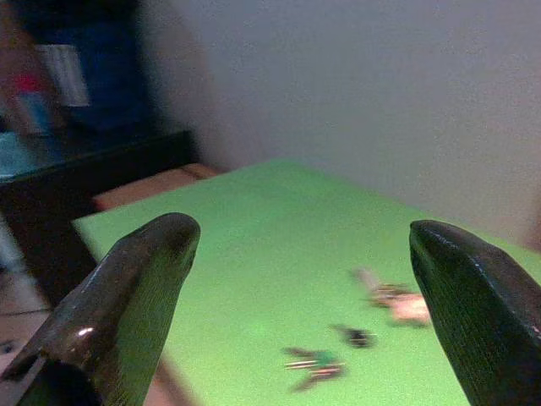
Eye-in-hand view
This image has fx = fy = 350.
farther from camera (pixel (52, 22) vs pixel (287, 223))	pixel (52, 22)
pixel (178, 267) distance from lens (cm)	9.0
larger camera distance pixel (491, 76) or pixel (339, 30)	pixel (339, 30)
